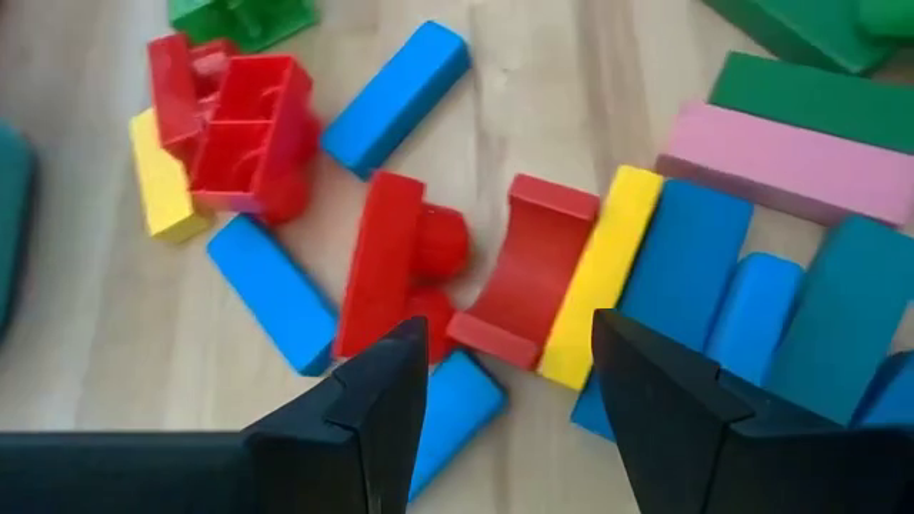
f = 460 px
Operator: If this photo were flipped left-to-right, on which side would the blue bar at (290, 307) appear, left or right?
a: left b: right
Robot: b
Operator: Pushing the red curved block at (503, 327) over toward the blue bar: left or right, camera view?
a: right b: left
Robot: b
Operator: Cutting away the image from the bottom up, is the blue bar gone before the green brick at (851, 107)?
a: no b: yes
Robot: b
Operator: Moving from the green brick at (851, 107) to the red curved block at (503, 327), does the horizontal pixel coordinate increase?
a: yes b: no
Robot: b
Operator: If you pan a magnifier downward starting at the photo's top edge, which of the green brick at (851, 107) or the red curved block at (503, 327) does it pass over first?
a: the green brick b: the red curved block
Robot: a
